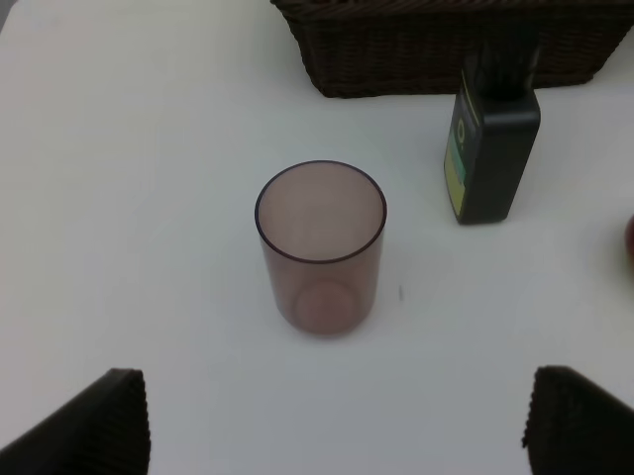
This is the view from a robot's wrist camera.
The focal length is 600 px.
Let me know the depth of the dark bottle at (492, 148). [centimetres] Reply in plain English.
Estimated at 37.3 cm.
Which one is closer to the lens, the point at (483, 390) or the dark basket at (446, 46), in this image? Reply in plain English.
The point at (483, 390), by the look of it.
Could you work out the distance between the point at (200, 199) and the dark basket at (446, 46)? [centimetres] Reply in plain English.
Roughly 22.7 cm in a straight line.
